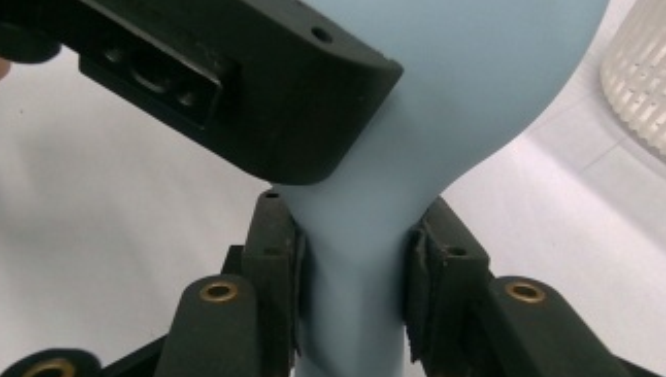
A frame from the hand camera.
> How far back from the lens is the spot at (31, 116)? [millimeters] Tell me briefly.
The depth of the spot at (31, 116) is 218 millimeters.
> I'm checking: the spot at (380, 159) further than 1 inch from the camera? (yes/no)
yes
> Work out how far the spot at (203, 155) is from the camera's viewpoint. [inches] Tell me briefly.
From where the picture was taken, the spot at (203, 155) is about 8.3 inches away.
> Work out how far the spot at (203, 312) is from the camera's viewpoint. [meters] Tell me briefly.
The camera sees the spot at (203, 312) at a depth of 0.064 meters.
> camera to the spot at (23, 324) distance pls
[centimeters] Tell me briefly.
The estimated depth of the spot at (23, 324) from the camera is 15.9 centimeters.
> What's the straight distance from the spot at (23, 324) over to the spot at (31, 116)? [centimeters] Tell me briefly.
Straight-line distance, the spot at (23, 324) to the spot at (31, 116): 11.1 centimeters.
